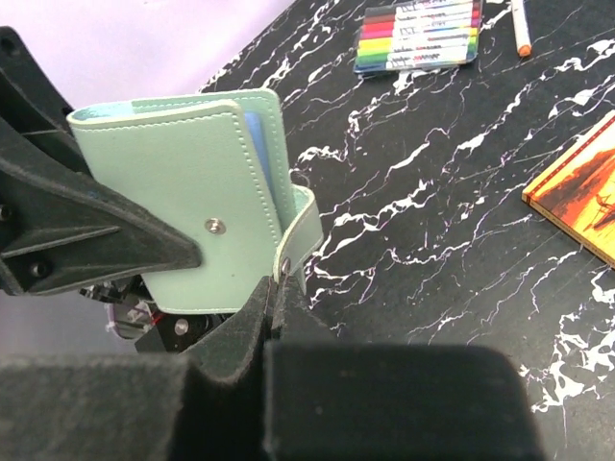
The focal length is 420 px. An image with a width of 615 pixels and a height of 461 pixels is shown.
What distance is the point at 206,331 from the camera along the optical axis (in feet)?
1.66

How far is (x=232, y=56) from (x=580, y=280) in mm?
568

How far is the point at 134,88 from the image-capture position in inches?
26.15

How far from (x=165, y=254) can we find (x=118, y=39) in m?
0.55

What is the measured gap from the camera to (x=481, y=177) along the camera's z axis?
1.417ft

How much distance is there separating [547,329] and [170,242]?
335mm

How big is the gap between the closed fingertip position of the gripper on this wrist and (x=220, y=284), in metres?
0.05

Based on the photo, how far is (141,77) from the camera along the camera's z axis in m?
0.66

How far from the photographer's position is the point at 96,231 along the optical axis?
17.1cm

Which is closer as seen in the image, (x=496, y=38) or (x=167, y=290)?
(x=167, y=290)

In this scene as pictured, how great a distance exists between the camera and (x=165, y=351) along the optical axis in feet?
1.70

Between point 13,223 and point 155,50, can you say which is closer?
point 13,223

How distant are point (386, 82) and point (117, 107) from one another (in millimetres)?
423

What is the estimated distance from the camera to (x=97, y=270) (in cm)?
18.5

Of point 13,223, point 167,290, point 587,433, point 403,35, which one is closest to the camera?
point 13,223

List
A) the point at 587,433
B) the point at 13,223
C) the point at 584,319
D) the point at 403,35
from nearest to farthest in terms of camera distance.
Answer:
the point at 13,223
the point at 587,433
the point at 584,319
the point at 403,35

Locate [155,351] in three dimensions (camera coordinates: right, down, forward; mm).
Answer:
(-194, 154, 524)

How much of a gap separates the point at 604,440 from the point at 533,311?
0.351 ft

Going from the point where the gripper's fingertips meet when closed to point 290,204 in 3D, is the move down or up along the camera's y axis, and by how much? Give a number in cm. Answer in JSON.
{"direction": "up", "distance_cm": 3.0}

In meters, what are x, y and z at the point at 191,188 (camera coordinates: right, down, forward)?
(-0.044, -0.016, 0.159)

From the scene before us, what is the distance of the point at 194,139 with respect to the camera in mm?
144

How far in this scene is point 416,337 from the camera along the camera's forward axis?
0.40 metres

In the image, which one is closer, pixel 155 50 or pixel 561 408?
pixel 561 408

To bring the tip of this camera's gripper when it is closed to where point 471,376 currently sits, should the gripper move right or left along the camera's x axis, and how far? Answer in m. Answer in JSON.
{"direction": "right", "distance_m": 0.024}

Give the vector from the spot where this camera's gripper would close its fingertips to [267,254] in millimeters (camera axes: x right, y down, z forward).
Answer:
(-6, -9, 26)

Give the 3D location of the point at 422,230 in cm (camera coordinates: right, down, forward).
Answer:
(12.0, 0.1, 43.8)
